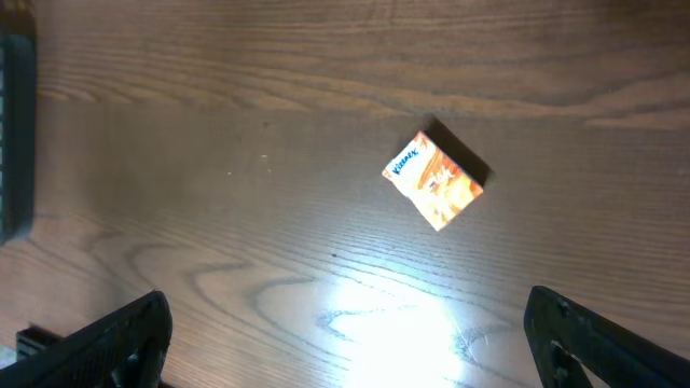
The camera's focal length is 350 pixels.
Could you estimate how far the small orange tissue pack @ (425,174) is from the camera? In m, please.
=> 0.295 metres
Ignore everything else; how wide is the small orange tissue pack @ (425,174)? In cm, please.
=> 4.7 centimetres
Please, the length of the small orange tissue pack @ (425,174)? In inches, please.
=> 2.7 inches
